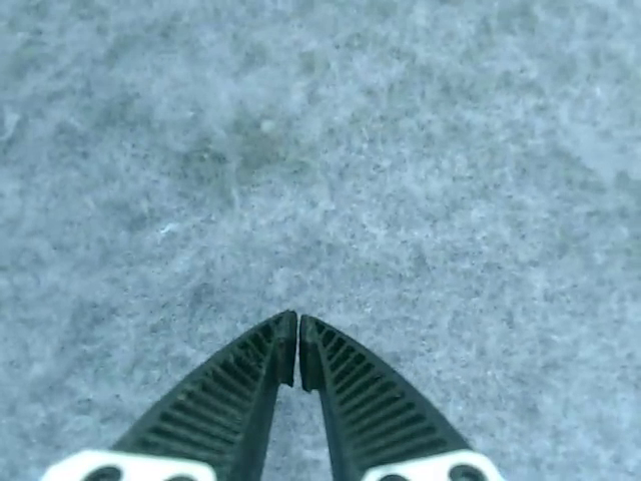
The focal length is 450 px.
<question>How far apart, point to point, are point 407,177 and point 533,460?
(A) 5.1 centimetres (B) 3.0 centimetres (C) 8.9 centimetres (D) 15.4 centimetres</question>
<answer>C</answer>
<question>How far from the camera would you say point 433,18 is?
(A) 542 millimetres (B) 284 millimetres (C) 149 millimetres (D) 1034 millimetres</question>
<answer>C</answer>
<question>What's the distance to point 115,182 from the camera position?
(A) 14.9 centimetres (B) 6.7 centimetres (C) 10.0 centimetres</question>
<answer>A</answer>
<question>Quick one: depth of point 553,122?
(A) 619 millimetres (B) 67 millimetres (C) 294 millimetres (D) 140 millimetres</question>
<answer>D</answer>
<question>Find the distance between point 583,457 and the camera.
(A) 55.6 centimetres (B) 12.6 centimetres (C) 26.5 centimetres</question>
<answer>B</answer>
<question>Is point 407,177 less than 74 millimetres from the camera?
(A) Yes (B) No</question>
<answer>B</answer>
